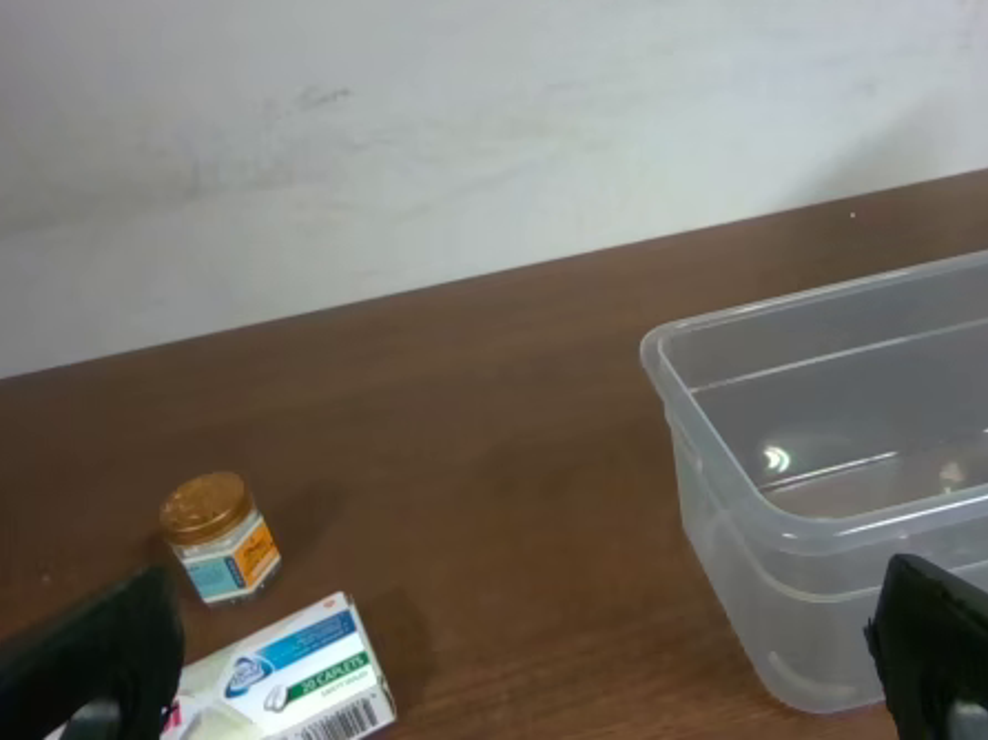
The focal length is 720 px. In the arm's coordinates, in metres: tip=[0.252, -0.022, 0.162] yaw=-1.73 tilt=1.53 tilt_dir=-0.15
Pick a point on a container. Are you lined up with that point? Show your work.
Container: at (966, 410)
Where the gripper would land if lowered vertically: below the picture
Error right in the picture ≈ 0.190 m
Error up in the picture ≈ 0.222 m
Picture right, in the arm's axes = (cos(yaw), sin(yaw)) = (cos(-1.73), sin(-1.73)) = (-0.159, -0.987)
Picture up, in the arm's axes = (-sin(yaw), cos(yaw)) = (0.987, -0.159)
Move = error right * picture right + error up * picture up = 0.190 * (-0.159, -0.987) + 0.222 * (0.987, -0.159) = (0.189, -0.223) m
Target = tip + move = (0.252, -0.022) + (0.189, -0.223) = (0.441, -0.245) m
Distance to move = sqrt(0.189^2 + (-0.223)^2) = 0.292 m
Lined up (within 0.02 m)? 0.292 >= 0.02, so no
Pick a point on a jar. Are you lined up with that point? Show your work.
Jar: at (209, 517)
Where the gripper would land if lowered vertically: below the picture
Error right in the picture ≈ -0.162 m
Error up in the picture ≈ 0.171 m
Picture right, in the arm's axes = (cos(yaw), sin(yaw)) = (cos(-1.73), sin(-1.73)) = (-0.159, -0.987)
Picture up, in the arm's axes = (-sin(yaw), cos(yaw)) = (0.987, -0.159)
Move = error right * picture right + error up * picture up = -0.162 * (-0.159, -0.987) + 0.171 * (0.987, -0.159) = (0.195, 0.133) m
Target = tip + move = (0.252, -0.022) + (0.195, 0.133) = (0.447, 0.111) m
Distance to move = sqrt(0.195^2 + 0.133^2) = 0.236 m
Lined up (within 0.02 m)? 0.236 >= 0.02, so no
